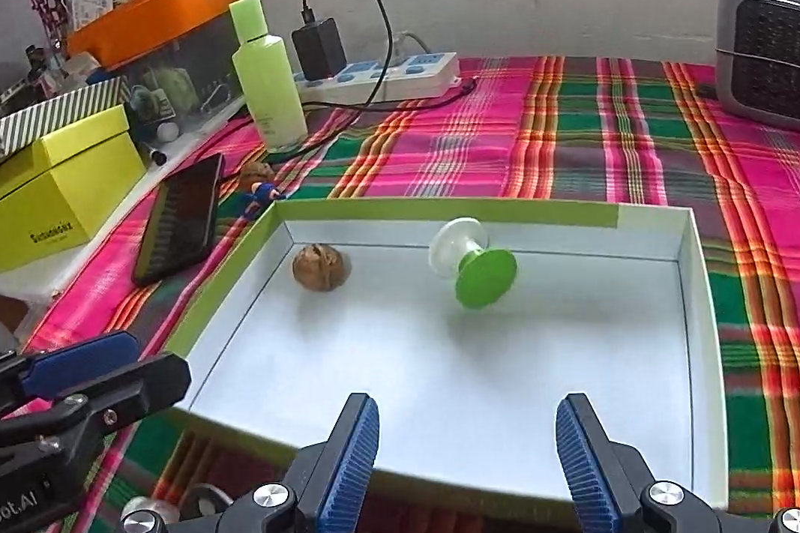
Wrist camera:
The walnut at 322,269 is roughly 3 cm across.
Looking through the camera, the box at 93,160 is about 38 cm away.
